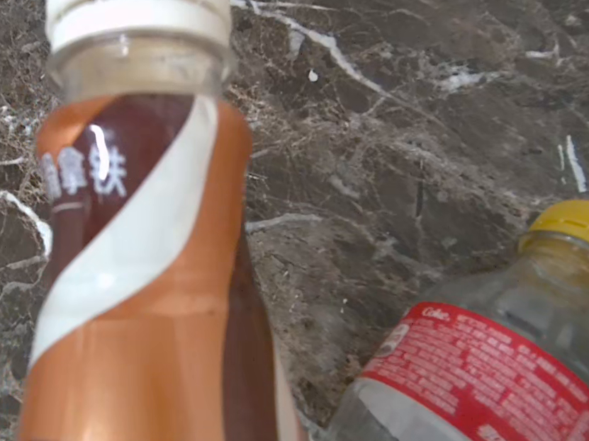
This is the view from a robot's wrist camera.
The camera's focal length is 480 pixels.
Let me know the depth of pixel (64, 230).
64 mm
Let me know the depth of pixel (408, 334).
164 mm
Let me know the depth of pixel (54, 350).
59 mm
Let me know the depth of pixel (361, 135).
245 mm
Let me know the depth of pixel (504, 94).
258 mm
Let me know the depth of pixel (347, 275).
216 mm
